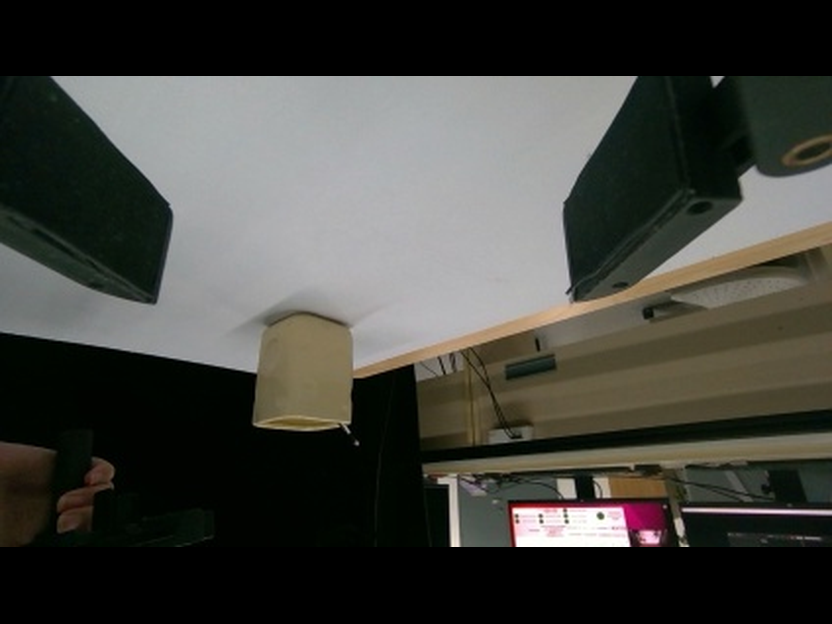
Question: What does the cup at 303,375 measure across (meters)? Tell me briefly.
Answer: From the image, the width of the cup at 303,375 is estimated at 0.096 m.

